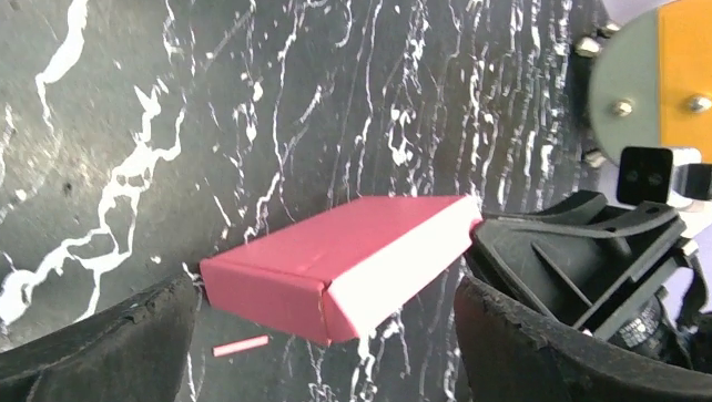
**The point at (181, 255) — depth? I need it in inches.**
8.7

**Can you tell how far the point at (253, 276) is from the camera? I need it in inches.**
8.0

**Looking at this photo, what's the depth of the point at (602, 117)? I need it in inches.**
25.4

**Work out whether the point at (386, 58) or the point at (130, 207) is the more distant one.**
point at (386, 58)

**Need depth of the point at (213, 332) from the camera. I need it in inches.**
9.2

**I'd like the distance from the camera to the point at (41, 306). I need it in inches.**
6.9

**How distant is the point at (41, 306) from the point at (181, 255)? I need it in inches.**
2.4

